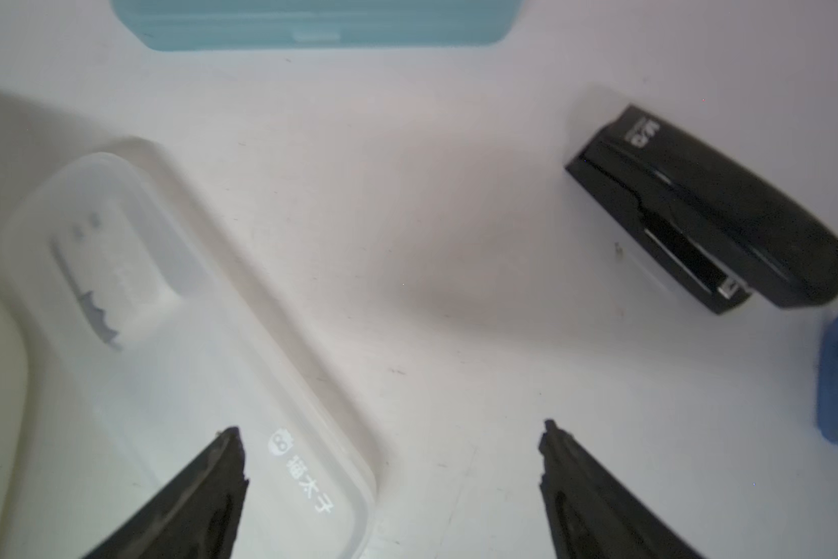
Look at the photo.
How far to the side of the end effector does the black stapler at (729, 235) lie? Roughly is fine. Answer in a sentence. Compared with the fingertips, the black stapler at (729, 235) sits off to the side by 142 mm to the right.
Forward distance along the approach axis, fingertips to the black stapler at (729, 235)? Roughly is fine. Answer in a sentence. Along the gripper's pointing direction, the black stapler at (729, 235) lies ahead of the fingertips by 68 mm.
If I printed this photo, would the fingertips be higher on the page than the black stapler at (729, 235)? No.
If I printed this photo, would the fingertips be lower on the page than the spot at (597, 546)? No.
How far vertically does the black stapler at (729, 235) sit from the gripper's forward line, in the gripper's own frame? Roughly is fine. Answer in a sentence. According to the wrist camera, the black stapler at (729, 235) sits relative to the claw's center line at 31 mm up.
